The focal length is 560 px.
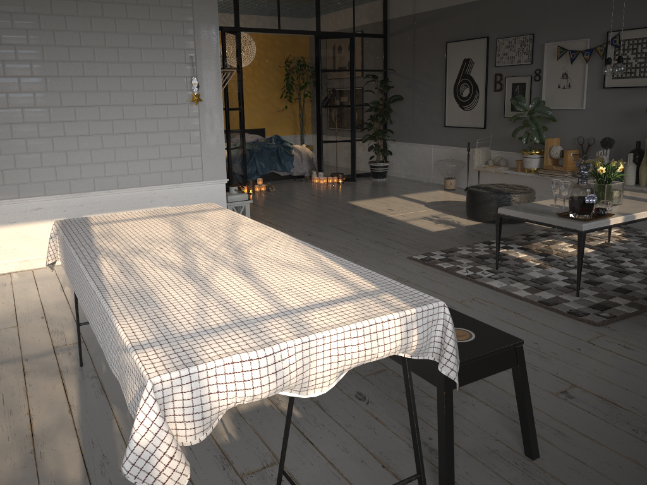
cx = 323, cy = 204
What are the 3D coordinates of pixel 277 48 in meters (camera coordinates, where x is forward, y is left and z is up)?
(11.31, 0.94, 3.15)

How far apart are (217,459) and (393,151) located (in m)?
7.90

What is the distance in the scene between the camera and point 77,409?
2492mm

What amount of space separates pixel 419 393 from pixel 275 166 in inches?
270

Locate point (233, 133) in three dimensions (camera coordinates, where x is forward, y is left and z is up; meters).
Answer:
(7.99, 1.29, 1.01)

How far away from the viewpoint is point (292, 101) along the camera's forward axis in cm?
1167

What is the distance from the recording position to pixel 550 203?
435cm

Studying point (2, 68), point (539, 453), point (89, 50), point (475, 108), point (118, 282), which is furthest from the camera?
point (475, 108)

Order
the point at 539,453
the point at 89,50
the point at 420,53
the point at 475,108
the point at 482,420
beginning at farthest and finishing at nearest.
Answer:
the point at 420,53, the point at 475,108, the point at 89,50, the point at 482,420, the point at 539,453

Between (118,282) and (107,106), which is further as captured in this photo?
(107,106)

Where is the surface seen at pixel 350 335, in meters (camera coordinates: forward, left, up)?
(1.39, -0.07, -0.32)

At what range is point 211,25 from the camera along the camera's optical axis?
5.08 meters

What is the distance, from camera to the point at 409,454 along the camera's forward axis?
2.13 meters

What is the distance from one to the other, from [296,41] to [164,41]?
6.94m

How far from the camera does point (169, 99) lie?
499cm

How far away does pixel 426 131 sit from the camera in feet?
29.0

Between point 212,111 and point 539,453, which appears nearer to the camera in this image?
point 539,453

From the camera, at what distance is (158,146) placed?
5.01 metres

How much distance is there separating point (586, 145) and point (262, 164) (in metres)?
4.78

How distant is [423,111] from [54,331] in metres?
6.75

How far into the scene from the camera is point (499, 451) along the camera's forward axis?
84.3 inches

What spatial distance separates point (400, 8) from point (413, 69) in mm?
1045

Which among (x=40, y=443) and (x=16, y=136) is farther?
(x=16, y=136)
